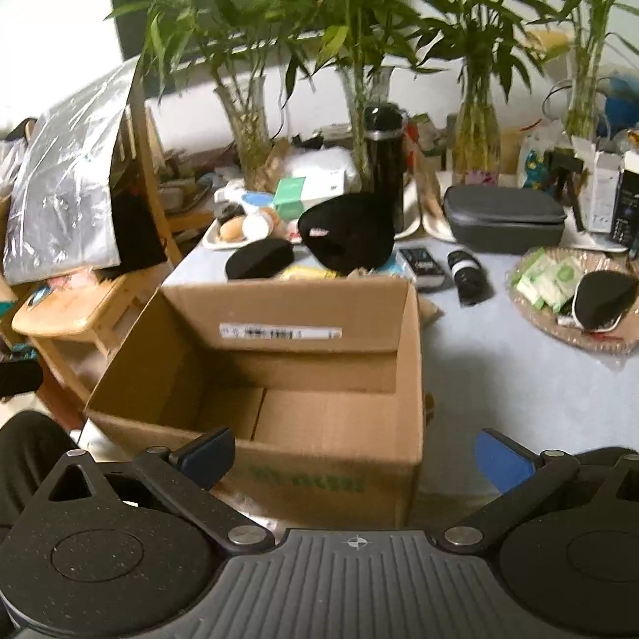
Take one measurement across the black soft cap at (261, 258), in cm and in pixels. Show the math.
Real size ≈ 11.5 cm
Edge pixels: (225, 268), (293, 251)
Apparent size = √((293 - 225)² + (268 - 251)²) = 70 px
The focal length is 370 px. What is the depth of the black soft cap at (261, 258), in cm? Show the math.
Depth = focal length · real size / apparent size = 370 · 11.5 / 70 = 60.8 cm
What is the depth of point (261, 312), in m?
0.34
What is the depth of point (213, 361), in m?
0.40
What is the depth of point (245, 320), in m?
0.35
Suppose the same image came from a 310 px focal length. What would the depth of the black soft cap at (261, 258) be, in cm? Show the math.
Depth = focal length · real size / apparent size = 310 · 11.5 / 70 = 50.9 cm
